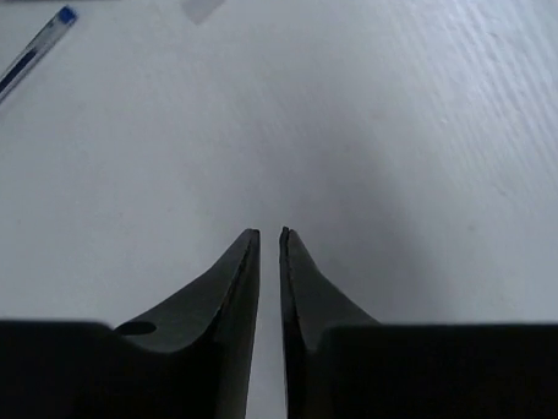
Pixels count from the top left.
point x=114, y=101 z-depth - 28.5 centimeters.
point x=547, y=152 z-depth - 23.0 centimeters.
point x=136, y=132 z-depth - 28.6 centimeters.
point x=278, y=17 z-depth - 25.0 centimeters.
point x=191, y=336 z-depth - 7.1 centimeters.
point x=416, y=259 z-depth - 25.9 centimeters.
